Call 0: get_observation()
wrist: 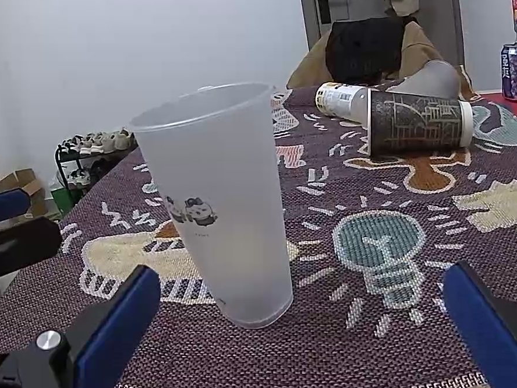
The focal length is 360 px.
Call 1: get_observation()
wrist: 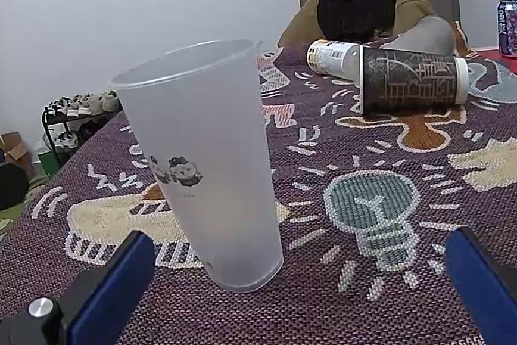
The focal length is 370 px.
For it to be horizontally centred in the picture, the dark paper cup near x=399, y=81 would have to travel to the left.
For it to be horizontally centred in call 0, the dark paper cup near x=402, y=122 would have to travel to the left.
